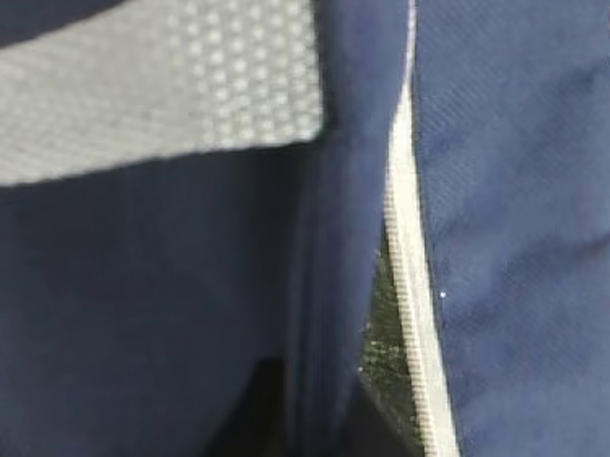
Say how far point (233, 82) is from the lunch bag at (96, 277).
Answer: 4.4 centimetres
Depth of point (132, 389) from the viewer?
Answer: 12.9 centimetres
What's the z-distance of the lunch bag at (96, 277) from the camera?
Answer: 12.6 centimetres
what is distance of point (344, 439) to the camera
Answer: 9.2 centimetres
Distance from point (98, 114) to point (132, 389)?
Answer: 4.9 centimetres
Could you work out the distance between point (194, 205) and point (36, 426)?
Answer: 4.6 centimetres
